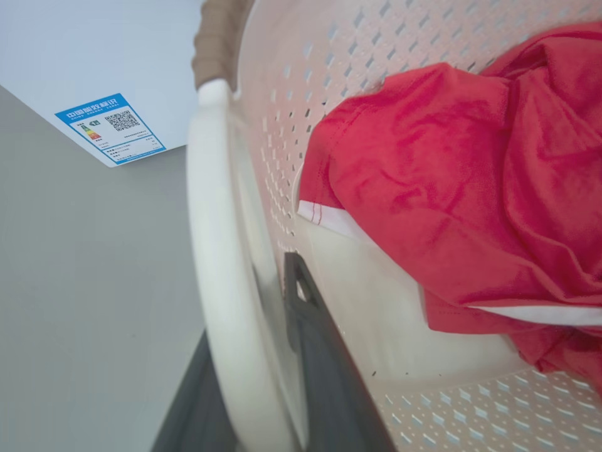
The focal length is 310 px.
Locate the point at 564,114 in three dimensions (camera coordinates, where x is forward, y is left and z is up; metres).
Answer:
(0.209, -0.170, 0.072)

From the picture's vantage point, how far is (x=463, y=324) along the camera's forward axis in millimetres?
213

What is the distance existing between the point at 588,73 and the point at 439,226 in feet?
0.443

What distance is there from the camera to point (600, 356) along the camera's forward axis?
0.185 m

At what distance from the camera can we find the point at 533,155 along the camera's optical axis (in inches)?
8.27

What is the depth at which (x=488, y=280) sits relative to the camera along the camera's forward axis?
0.670ft

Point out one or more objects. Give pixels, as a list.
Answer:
- blue label (111,128)

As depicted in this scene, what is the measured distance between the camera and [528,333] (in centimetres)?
21.0

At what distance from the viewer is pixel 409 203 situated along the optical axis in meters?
0.216

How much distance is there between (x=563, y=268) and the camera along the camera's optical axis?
20.0cm

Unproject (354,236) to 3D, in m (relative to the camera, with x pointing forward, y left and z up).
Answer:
(0.226, -0.038, -0.008)

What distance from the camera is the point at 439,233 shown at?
21.0 cm

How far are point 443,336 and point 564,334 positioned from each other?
7.2 centimetres

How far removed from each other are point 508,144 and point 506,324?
12.3 cm
